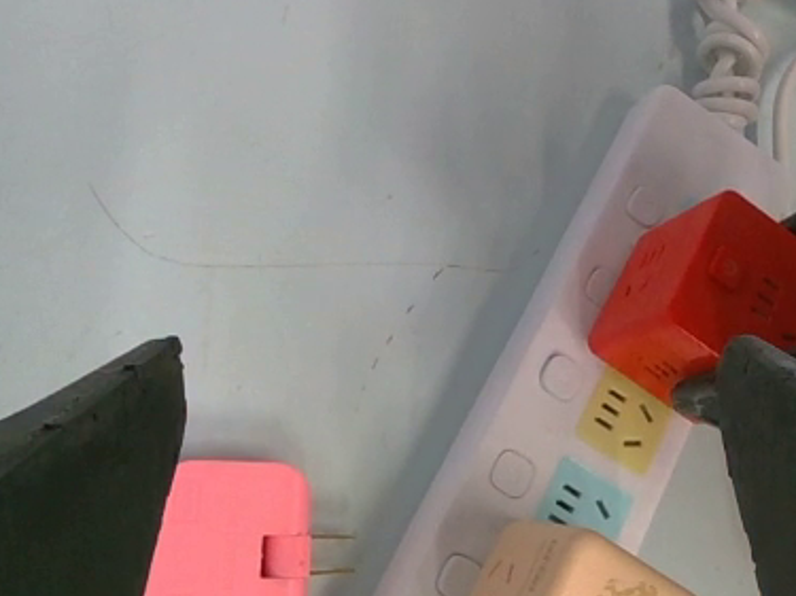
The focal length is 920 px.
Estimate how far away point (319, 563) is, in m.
0.34
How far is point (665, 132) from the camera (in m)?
0.40
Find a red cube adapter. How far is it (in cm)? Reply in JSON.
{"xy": [724, 276], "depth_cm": 31.2}
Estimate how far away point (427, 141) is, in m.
0.39
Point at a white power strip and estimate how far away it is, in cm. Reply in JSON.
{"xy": [529, 467], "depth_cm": 34.0}
